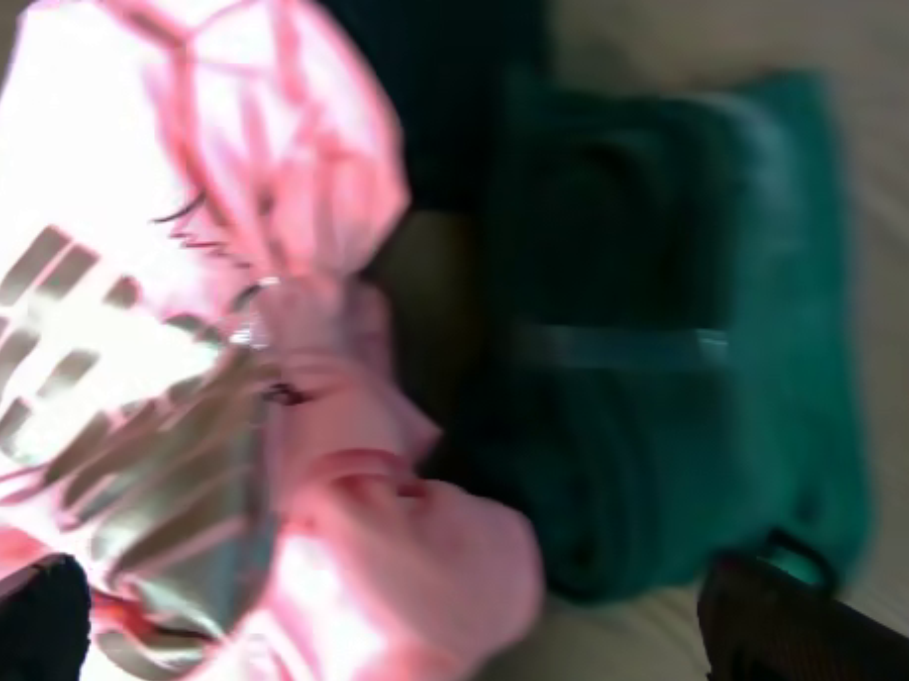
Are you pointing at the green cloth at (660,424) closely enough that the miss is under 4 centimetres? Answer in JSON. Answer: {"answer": false}
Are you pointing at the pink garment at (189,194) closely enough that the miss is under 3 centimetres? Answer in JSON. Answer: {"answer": false}
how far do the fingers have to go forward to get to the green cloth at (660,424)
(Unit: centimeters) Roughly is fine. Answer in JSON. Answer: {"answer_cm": 9}
